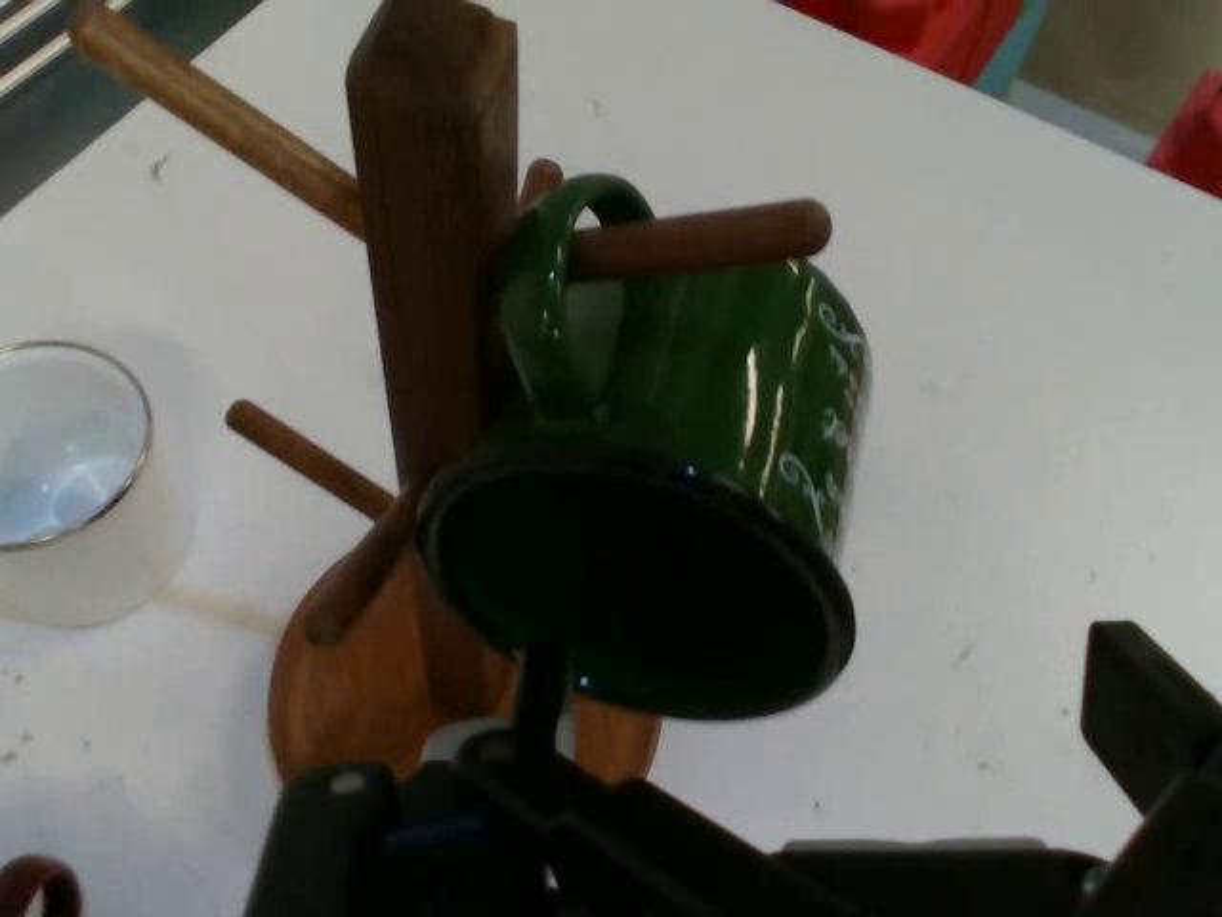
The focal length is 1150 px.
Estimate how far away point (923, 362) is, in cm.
56.6
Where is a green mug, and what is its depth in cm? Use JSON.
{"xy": [642, 516], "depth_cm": 25.5}
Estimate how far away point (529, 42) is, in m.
0.669
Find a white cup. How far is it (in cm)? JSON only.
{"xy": [96, 530], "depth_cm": 40.7}
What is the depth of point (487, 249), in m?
0.205
